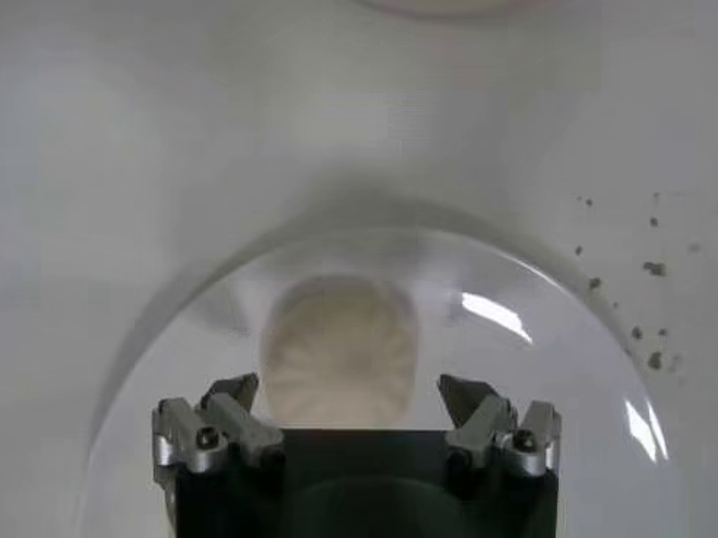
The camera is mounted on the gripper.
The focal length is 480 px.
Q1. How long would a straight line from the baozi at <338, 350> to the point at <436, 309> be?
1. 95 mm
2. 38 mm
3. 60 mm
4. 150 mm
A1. 3

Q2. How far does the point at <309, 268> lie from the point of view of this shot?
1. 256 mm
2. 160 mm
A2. 1

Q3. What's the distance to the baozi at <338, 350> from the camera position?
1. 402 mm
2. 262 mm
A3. 2

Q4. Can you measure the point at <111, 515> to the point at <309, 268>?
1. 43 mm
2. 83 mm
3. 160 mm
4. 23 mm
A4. 3

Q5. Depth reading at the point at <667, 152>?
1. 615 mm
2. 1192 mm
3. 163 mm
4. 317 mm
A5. 4

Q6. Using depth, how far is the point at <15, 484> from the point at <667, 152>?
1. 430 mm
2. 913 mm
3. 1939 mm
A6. 1

